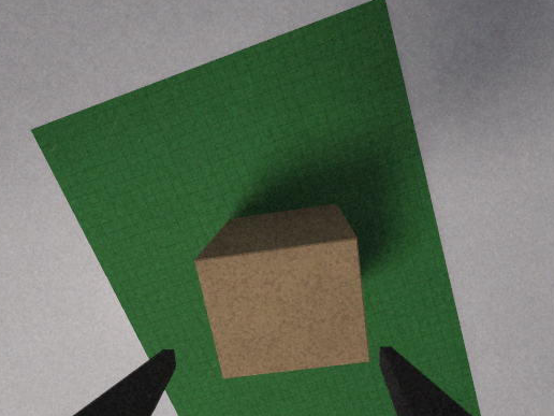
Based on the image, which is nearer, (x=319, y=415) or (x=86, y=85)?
(x=86, y=85)

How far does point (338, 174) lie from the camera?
0.251m

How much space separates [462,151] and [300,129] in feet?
0.421

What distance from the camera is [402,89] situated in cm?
23.4

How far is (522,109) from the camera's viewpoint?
23.3cm

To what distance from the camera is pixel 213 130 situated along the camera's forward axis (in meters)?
0.250

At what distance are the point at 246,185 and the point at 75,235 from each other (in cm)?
15.5

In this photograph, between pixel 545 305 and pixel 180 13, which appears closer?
pixel 180 13

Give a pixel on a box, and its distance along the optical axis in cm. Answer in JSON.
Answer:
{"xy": [285, 292], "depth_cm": 17.5}

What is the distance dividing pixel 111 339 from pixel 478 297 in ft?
1.106

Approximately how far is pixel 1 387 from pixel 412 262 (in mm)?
412

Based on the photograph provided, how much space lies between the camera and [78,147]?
0.855 ft

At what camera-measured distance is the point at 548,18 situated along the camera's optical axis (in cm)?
21.9

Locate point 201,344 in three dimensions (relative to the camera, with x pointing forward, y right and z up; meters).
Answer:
(0.293, -0.070, -0.127)

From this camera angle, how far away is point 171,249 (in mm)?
274

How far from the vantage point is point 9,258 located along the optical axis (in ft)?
0.944

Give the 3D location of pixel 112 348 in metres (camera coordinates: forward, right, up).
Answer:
(0.302, -0.155, -0.133)
